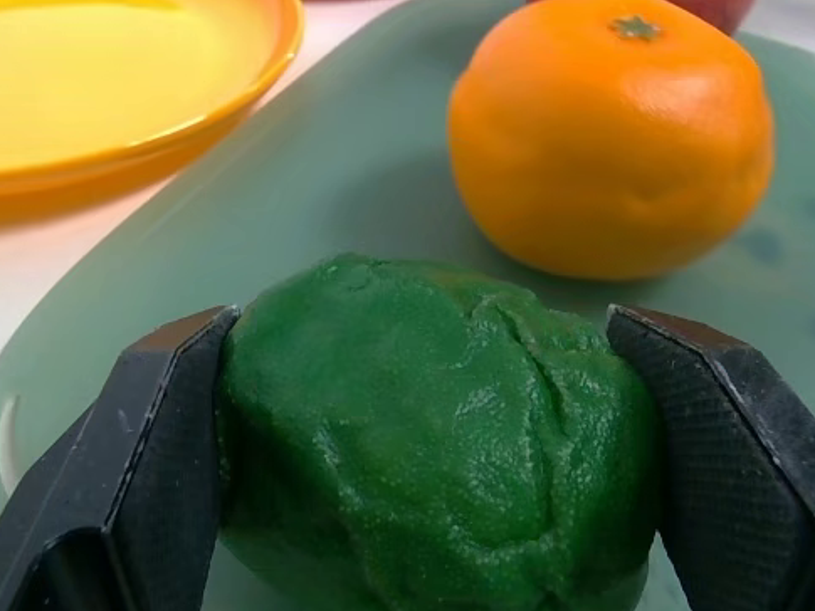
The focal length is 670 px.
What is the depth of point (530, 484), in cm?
7.3
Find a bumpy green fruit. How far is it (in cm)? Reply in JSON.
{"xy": [441, 454], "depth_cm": 7.3}
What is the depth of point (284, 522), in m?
0.08
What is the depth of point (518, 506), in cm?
7.1
